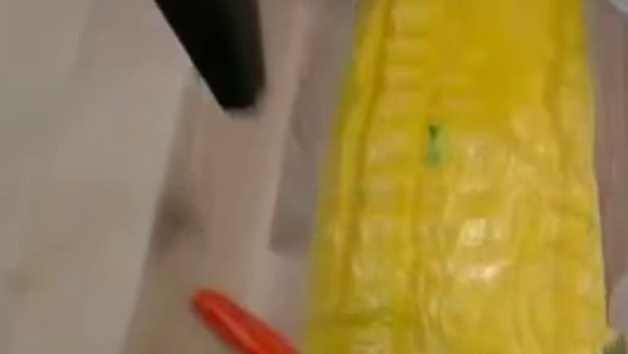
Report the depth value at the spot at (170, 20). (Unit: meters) About 0.097 m.
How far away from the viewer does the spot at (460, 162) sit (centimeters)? About 8.7 cm.
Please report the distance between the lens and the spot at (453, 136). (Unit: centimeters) About 8.8 cm.
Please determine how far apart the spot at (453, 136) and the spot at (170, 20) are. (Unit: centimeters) About 3.7 cm.
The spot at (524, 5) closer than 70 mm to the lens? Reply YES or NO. NO.
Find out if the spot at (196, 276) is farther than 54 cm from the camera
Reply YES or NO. NO.
